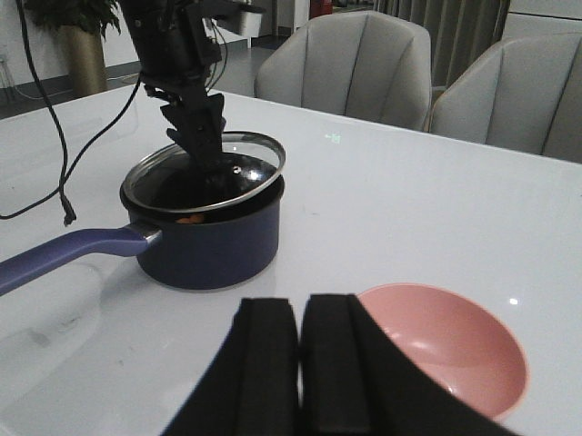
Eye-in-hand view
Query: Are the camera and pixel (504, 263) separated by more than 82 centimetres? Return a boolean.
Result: false
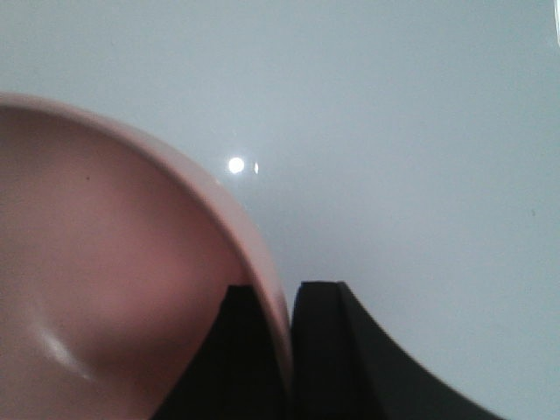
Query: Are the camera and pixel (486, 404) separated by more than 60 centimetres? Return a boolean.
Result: false
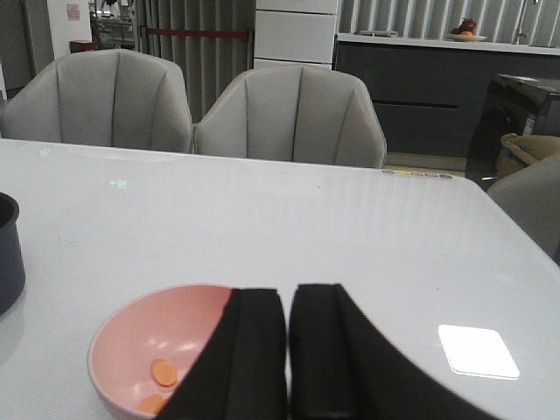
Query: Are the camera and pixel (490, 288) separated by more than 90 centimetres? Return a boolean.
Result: false
